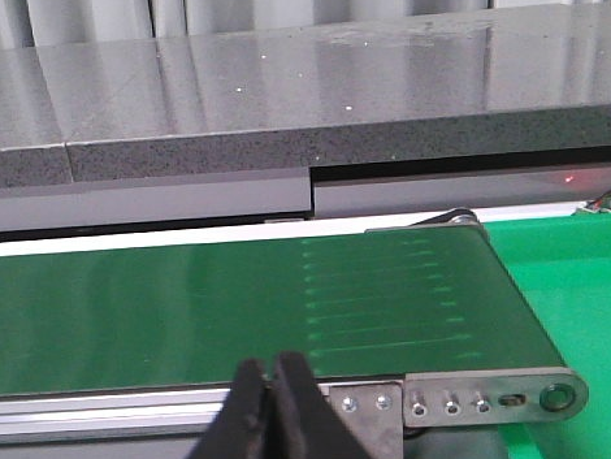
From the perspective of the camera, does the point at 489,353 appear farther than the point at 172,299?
No

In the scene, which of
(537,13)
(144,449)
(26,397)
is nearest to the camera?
(26,397)

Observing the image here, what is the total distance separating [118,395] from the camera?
0.297 metres

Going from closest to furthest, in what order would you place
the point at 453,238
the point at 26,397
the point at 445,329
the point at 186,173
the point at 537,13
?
the point at 26,397, the point at 445,329, the point at 453,238, the point at 186,173, the point at 537,13

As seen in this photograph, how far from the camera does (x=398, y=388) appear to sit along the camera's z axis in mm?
296

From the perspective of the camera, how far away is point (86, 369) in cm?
31.3

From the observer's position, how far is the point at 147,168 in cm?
58.4

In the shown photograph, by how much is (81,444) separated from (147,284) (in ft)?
0.323

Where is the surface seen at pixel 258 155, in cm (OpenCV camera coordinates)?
(-4.3, -6.8, 58.3)

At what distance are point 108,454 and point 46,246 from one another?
0.304 metres

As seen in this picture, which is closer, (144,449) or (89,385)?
(89,385)

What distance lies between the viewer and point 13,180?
0.583m

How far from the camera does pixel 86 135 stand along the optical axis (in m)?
0.591

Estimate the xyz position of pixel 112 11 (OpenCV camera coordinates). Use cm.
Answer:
(-35.5, -40.1, 116.3)

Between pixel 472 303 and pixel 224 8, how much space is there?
3.232ft

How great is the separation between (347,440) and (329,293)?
11.06 inches

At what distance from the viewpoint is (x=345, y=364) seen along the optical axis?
30.7 cm

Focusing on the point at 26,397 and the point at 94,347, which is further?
the point at 94,347

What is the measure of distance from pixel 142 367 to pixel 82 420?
0.036 m

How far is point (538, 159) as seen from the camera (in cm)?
61.2

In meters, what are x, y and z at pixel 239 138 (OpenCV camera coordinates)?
(-0.059, -0.082, 0.575)

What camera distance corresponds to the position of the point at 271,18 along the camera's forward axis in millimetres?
1207

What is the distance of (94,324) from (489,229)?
0.311m
